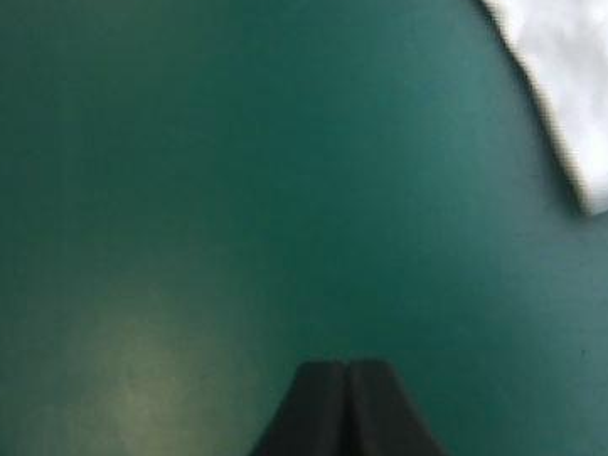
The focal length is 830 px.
Query: I'd like the distance from the camera to point (496, 367). Report lengths in inches. Format: JSON
Result: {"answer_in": 12.4}
Query: Distance of point (122, 298) from the lens, in inches? Format: JSON
Result: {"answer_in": 13.7}
Query: From the camera, how far is point (334, 217), in inches? Format: JSON
Result: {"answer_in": 13.1}
Query: Measure the straight-line distance from point (352, 288) to point (496, 367). Report lengths in inches. Format: JSON
Result: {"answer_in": 2.5}
Query: Now find how far point (122, 298) is from point (334, 217). Report lengths in inches. Format: JSON
Result: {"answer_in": 3.7}
